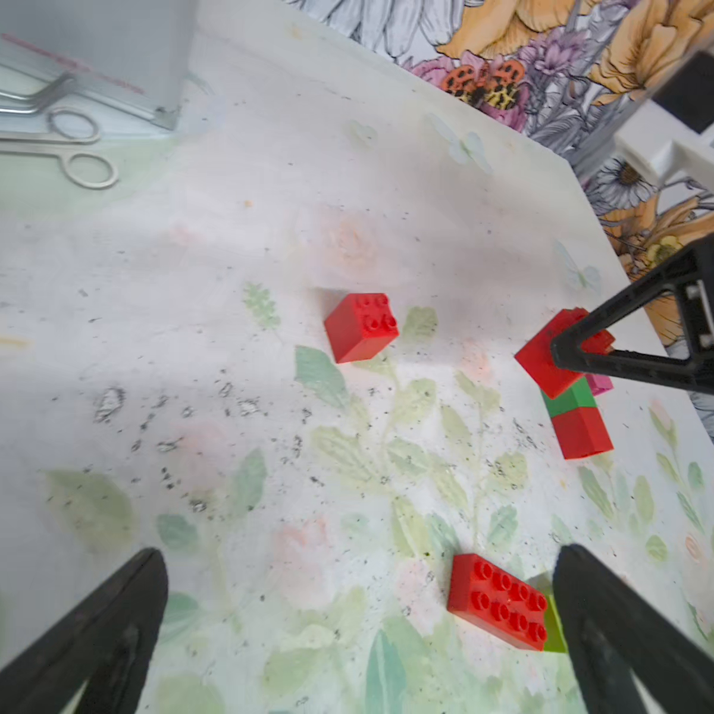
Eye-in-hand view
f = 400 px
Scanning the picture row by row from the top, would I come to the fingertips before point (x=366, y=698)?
yes
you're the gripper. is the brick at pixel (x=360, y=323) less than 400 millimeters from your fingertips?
yes
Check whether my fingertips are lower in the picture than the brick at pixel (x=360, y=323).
yes
